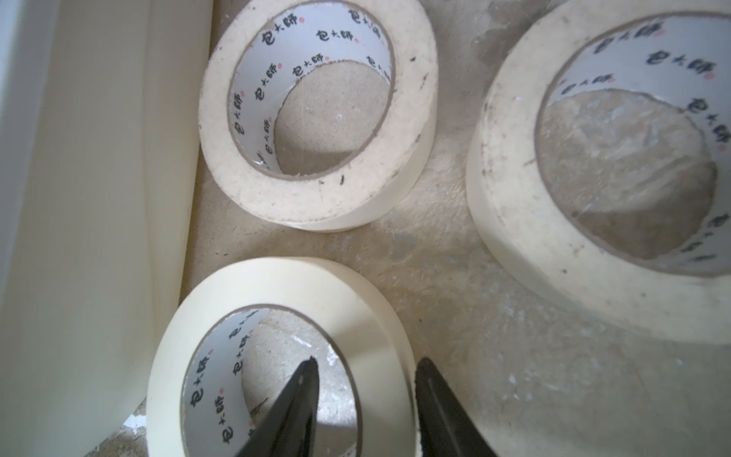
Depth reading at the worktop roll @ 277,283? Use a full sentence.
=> From where the picture was taken, the worktop roll @ 277,283 is about 106mm away.
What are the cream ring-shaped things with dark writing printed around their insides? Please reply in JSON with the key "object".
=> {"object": "rolls of tape"}
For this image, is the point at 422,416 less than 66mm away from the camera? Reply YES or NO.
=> NO
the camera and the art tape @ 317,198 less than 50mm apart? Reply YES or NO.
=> NO
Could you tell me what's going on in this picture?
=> Dark gripper fingers straddle the side of one of three cream tape rolls resting on a worn greyish-brown surface, with a smooth pale object along the left.
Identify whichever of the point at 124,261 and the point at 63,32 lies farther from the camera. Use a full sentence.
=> Of the pair the point at 124,261 and the point at 63,32, the one farther out is the point at 124,261.
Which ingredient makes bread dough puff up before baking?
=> Yeast
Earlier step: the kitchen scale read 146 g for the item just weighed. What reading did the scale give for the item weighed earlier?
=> 146 g
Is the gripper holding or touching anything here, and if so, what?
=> A cream-coloured roll of tape
